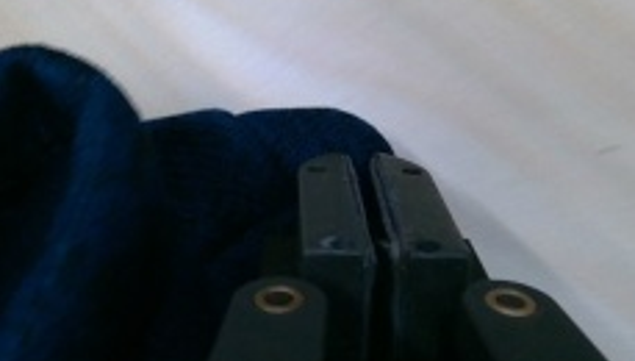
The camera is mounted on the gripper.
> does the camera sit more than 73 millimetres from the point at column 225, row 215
Yes
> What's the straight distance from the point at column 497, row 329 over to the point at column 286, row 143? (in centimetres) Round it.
6 centimetres
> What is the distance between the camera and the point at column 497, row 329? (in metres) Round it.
0.07 metres
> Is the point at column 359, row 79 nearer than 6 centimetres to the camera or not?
No
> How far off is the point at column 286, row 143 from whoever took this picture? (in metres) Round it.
0.11 metres
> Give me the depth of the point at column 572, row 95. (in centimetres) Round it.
14 centimetres
